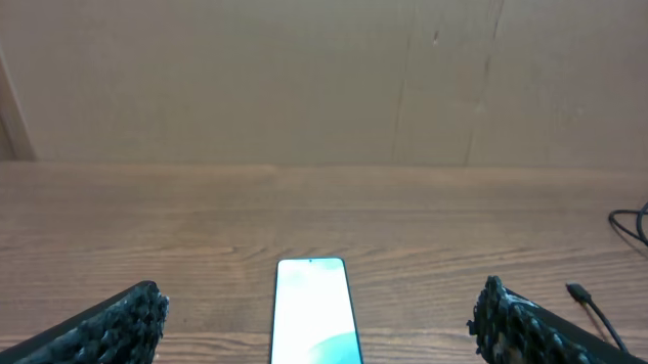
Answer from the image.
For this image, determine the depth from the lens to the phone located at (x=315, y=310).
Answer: about 31.3 cm
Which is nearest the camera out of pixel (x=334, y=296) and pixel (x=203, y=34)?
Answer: pixel (x=334, y=296)
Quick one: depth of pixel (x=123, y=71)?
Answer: about 55.7 cm
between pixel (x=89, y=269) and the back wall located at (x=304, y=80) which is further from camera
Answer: the back wall located at (x=304, y=80)
